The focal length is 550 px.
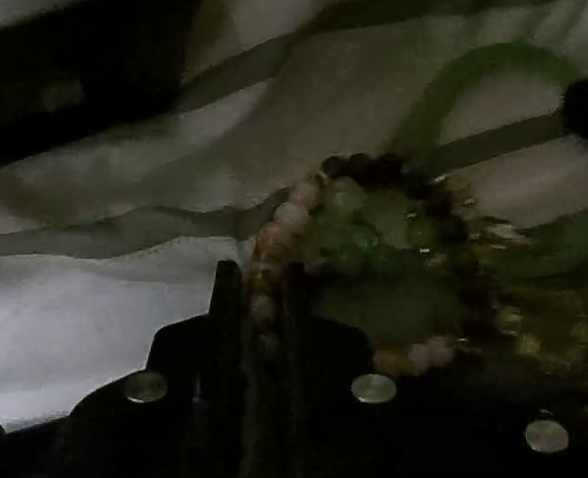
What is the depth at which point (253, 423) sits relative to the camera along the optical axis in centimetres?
10.6

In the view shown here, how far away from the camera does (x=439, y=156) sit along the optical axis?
16.1 cm

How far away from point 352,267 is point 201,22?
0.076 m

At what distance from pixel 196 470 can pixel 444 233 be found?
0.097 metres

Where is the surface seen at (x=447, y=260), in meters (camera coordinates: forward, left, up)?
(0.144, -0.041, -0.006)

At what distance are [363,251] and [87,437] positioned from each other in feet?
0.274

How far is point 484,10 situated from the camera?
159mm

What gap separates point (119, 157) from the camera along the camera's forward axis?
0.428 ft

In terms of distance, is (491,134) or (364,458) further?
(491,134)

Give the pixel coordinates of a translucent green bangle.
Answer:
(482, 66)

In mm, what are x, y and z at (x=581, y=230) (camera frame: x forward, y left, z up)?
(158, -90, 0)

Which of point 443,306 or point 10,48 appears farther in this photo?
point 443,306

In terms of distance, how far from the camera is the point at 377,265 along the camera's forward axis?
5.44 inches

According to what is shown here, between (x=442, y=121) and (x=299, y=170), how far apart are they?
5.1 cm

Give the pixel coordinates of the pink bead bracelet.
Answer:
(281, 225)

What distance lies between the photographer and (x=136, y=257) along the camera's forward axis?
125 millimetres

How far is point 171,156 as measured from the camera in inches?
5.29

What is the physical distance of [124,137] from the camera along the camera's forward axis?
0.132 m

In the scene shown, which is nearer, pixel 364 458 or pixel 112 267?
pixel 364 458
